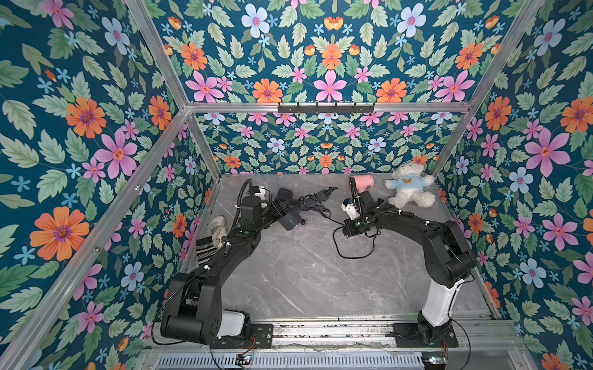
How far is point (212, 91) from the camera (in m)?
0.911
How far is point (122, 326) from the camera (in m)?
0.667
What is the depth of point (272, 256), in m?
0.941
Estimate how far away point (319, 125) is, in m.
1.038
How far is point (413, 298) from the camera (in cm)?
83.2
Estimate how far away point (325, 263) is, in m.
0.915
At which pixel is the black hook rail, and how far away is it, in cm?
(298, 109), 93.4 cm
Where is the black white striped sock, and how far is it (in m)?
(202, 244), 0.962 m
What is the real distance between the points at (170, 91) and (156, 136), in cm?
20.1
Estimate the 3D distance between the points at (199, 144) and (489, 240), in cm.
131.6
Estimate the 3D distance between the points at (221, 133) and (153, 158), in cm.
37.4
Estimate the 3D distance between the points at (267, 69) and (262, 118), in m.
0.215
